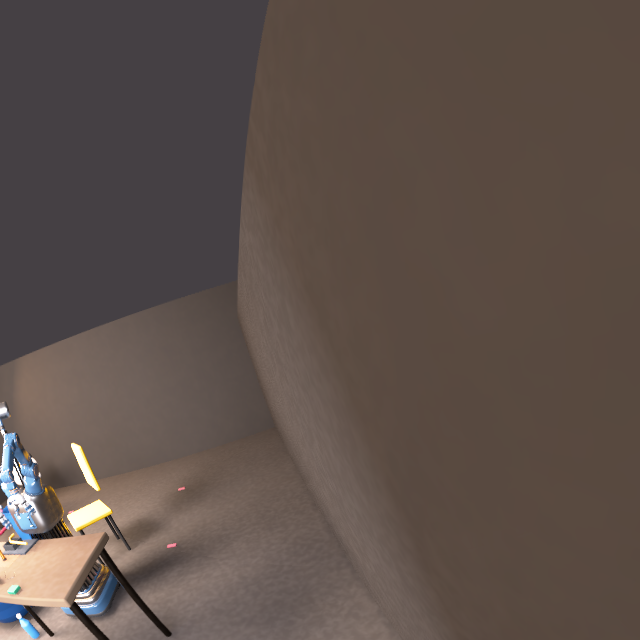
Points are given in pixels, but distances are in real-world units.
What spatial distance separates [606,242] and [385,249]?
188mm

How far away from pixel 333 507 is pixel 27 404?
6.207 m

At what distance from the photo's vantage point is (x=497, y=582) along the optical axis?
0.673 feet

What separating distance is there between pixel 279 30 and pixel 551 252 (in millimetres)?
418

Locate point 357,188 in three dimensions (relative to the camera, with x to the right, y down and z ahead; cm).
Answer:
(3.5, -12.2, 27.2)

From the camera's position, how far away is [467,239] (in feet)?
0.560

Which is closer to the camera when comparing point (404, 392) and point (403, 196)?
point (403, 196)

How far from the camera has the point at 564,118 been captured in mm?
84

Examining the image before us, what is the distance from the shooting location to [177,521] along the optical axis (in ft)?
8.384

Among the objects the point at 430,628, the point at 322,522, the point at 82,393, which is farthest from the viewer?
the point at 82,393

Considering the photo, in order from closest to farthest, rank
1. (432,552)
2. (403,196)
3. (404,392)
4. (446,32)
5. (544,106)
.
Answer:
(544,106) < (446,32) < (403,196) < (404,392) < (432,552)

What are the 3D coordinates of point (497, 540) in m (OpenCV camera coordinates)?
(0.161, 0.200, 0.202)

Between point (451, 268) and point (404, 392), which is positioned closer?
point (451, 268)

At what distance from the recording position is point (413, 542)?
409 mm

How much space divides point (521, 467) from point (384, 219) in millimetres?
220

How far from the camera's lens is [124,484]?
382.4 cm

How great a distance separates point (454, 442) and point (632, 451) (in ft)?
0.546

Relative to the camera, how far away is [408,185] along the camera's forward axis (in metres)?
0.204

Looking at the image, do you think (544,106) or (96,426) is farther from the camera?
(96,426)

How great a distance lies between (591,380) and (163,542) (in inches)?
131.14

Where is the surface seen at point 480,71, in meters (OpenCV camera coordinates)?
(0.082, -0.127, 0.109)

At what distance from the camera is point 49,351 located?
13.650 feet

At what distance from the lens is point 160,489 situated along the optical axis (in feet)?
11.361
